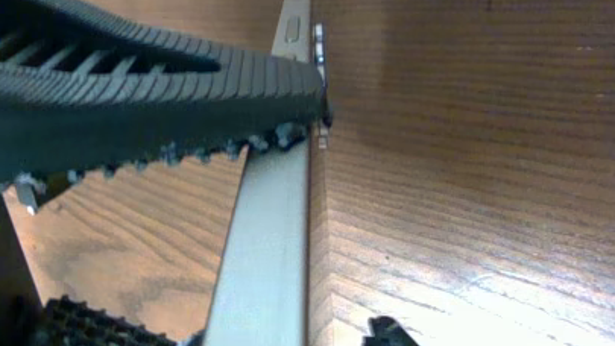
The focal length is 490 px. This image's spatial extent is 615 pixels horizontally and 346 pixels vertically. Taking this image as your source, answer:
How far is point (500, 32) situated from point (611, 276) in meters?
0.093

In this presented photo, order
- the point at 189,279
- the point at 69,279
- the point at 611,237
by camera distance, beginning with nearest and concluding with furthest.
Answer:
the point at 611,237 < the point at 189,279 < the point at 69,279

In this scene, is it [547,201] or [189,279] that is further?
[189,279]

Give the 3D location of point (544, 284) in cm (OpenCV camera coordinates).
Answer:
(8.1, 3.8, 17.1)

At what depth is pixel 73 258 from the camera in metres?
0.338

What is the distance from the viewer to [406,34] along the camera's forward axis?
8.21 inches

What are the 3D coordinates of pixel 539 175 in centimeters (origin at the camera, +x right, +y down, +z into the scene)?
(8.0, 0.1, 17.5)

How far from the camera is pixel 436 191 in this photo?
0.641 feet

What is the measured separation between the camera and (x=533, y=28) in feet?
0.593

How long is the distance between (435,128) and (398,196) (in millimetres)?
31

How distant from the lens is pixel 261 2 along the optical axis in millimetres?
256

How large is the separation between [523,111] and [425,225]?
5.5 centimetres

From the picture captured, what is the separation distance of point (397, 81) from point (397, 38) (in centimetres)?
1.8

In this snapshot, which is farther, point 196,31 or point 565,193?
point 196,31

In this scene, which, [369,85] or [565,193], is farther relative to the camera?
[369,85]

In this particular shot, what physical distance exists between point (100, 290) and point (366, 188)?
204 mm

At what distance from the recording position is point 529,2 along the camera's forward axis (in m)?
0.182

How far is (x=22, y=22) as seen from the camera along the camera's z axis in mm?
78

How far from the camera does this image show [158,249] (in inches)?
11.28

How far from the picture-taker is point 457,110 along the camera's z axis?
19.4 cm

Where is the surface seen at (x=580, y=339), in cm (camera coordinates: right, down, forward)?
(8.9, 5.5, 16.4)

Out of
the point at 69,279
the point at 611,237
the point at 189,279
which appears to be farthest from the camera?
the point at 69,279

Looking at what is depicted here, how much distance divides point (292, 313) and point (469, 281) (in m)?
0.132
